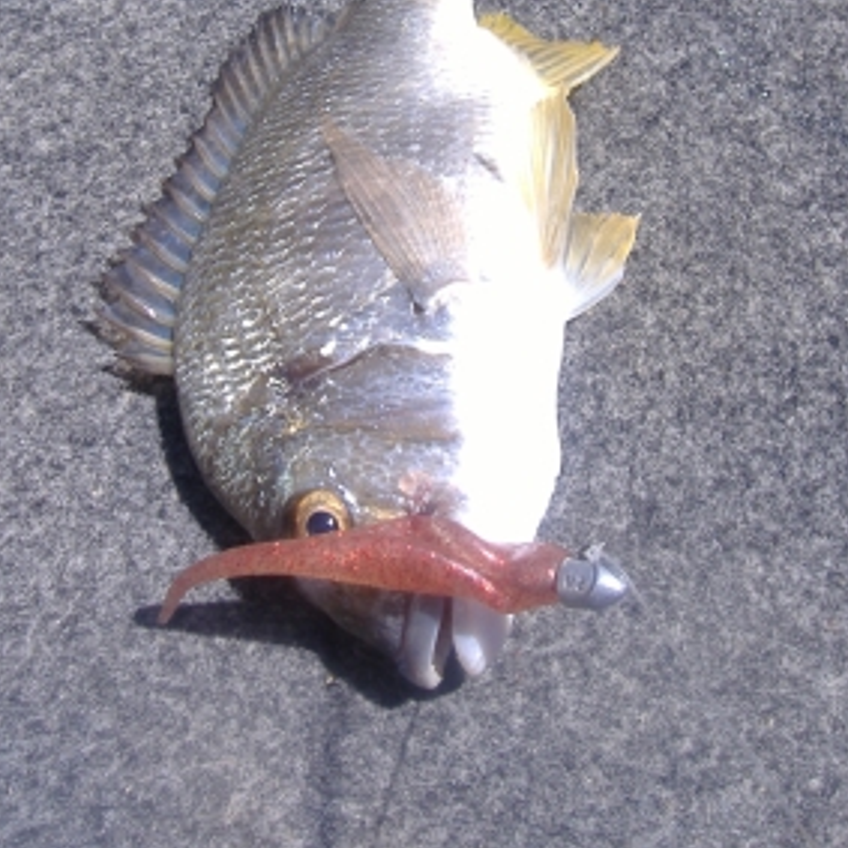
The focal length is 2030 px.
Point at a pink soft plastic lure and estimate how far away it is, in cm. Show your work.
Pixel: (424, 564)
Edge pixels: (184, 570), (633, 588)
Size in pixels = √((633 − 184)² + (588 − 570)²) = 449 px
Actual size ≈ 11.1 cm
Depth = focal length × actual size ÷ size in pixels = 2030 × 11.1 ÷ 449 = 50.2 cm
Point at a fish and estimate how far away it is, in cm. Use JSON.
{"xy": [388, 280], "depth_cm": 55.0}
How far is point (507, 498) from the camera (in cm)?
53.2
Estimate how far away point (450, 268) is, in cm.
55.4
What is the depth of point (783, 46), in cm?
67.3
